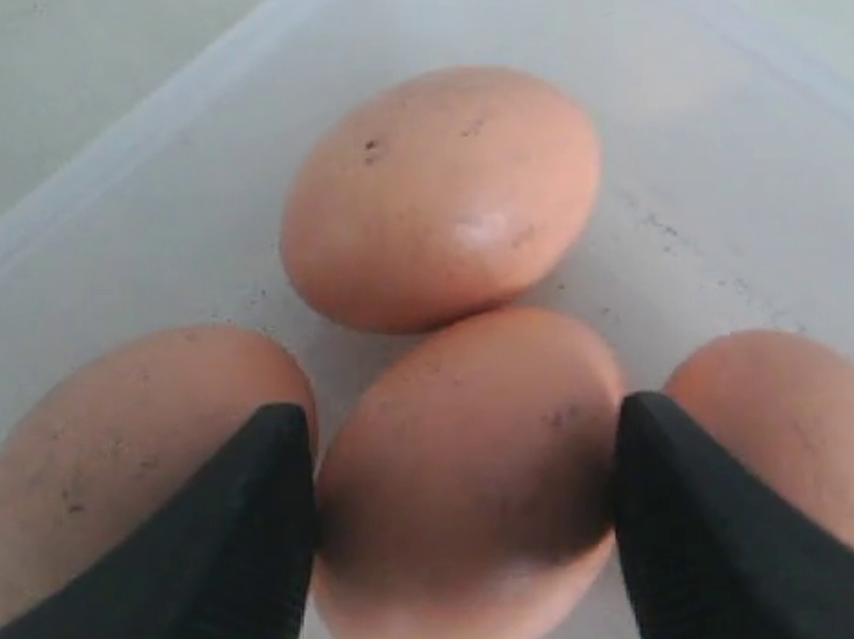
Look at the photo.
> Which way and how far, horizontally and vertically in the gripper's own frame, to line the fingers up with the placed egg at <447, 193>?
0.2 cm left, then 3.1 cm up.
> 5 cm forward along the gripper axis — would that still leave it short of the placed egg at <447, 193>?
No.
